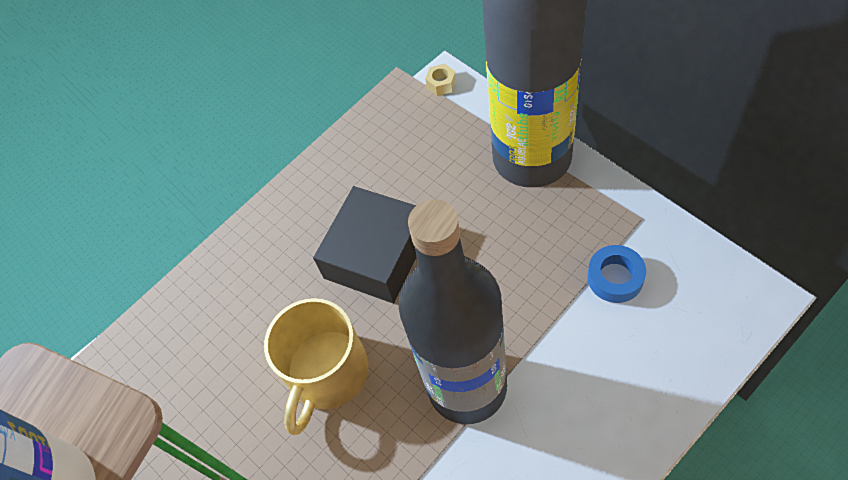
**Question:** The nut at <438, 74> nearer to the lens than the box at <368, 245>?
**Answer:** no

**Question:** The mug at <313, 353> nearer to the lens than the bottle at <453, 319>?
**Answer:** no

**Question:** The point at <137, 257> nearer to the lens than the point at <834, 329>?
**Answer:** no

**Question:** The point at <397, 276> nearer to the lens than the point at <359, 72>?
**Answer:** yes

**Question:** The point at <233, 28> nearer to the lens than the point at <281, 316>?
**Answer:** no

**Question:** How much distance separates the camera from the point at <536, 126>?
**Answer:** It's 0.713 meters away.

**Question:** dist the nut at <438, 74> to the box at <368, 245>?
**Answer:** Somewhere around 0.266 meters.

